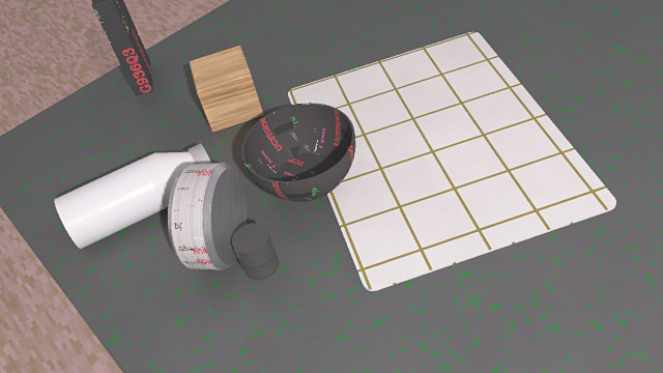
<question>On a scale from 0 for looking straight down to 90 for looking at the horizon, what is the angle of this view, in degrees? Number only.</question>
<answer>44</answer>
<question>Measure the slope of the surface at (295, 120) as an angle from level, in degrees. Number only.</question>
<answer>76</answer>
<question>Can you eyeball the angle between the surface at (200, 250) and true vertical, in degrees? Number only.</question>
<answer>13</answer>
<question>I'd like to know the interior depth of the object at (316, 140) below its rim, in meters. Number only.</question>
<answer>0.043</answer>
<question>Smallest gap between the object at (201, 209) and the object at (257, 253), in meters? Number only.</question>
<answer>0.004</answer>
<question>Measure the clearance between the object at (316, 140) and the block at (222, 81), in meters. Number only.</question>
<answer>0.058</answer>
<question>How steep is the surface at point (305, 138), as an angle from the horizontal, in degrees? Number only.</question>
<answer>56</answer>
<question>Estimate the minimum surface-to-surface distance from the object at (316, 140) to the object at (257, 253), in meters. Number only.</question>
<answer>0.035</answer>
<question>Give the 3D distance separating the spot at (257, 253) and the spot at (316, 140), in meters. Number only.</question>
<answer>0.148</answer>
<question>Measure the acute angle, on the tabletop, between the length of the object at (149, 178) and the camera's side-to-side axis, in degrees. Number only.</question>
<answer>28</answer>
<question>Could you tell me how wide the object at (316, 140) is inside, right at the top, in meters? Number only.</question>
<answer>0.095</answer>
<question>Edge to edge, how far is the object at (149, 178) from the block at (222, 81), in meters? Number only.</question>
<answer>0.049</answer>
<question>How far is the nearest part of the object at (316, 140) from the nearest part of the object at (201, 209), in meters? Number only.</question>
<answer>0.010</answer>
